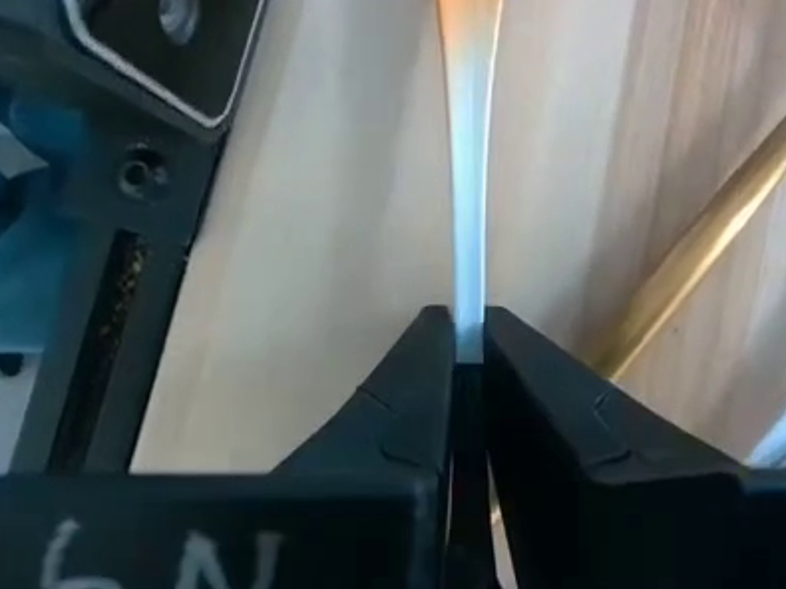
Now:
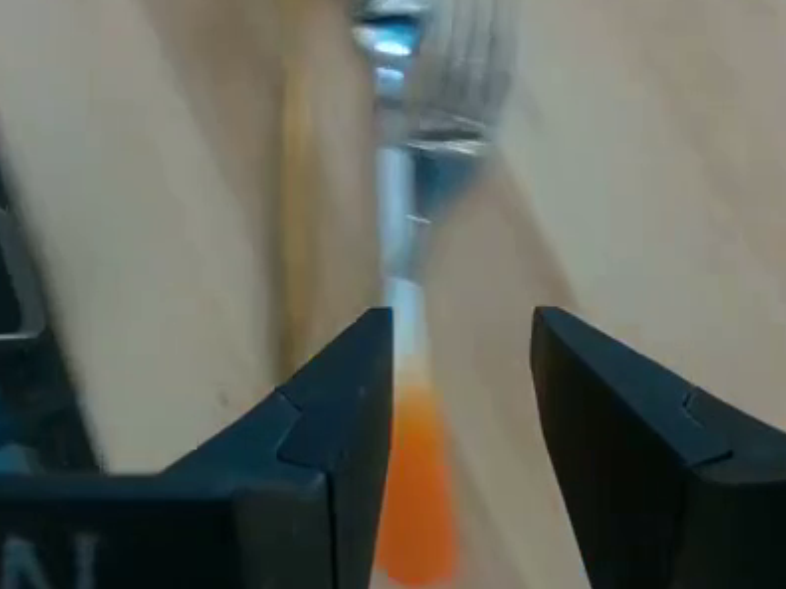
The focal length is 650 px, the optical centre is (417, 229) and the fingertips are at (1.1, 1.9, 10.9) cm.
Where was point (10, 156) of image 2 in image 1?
out of view
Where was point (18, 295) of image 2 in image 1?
[243, 61]
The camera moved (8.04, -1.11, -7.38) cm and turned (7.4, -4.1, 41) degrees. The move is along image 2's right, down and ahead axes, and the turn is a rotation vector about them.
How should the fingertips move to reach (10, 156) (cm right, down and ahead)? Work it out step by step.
Match in image 1: out of view, so can't triangulate
Depth ≈ 20.4 cm
Right of the camera = (x − centre x) × depth ÷ focal length = (10 − 417) × 20.4 ÷ 650 = -12.8 cm
Down from the camera = (y − centre y) × depth ÷ focal length = (156 − 229) × 20.4 ÷ 650 = -2.3 cm
From the fingertips = (right, down, depth) − fingertips = (-12.8, -2.3, 20.4) − (1.1, 1.9, 10.9) = (-13.9, -4.2, 9.5) cm
If I closed now, would that point be between the fingertips? no
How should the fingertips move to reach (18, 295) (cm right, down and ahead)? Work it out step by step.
Match in image 1: (243, 61)
Lens distortion: small
With the camera's turn undone = (243, 61) rotated by (-7.4, 4.1, -41) degrees = (253, 277)
Shift in x = 253 − 18 = 235 px
Pixels from centre = 253 − 417 = -164 px
Depth = (focal length × move right − pixels from centre × move ahead) ÷ shift = (650 × 8.04 − (-164) × (-7.38)) ÷ 235 = (5226 − 1210.32) ÷ 235 = 4015.68 ÷ 235 = 17.1 cm
Right of the camera = (x − centre x) × depth ÷ focal length = (18 − 417) × 17.1 ÷ 650 = -10.5 cm
Down from the camera = (y − centre y) × depth ÷ focal length = (295 − 229) × 17.1 ÷ 650 = 1.7 cm
From the fingertips = (right, down, depth) − fingertips = (-10.5, 1.7, 17.1) − (1.1, 1.9, 10.9) = (-11.6, -0.2, 6.2) cm
If I closed now, would that point be between the fingertips? no
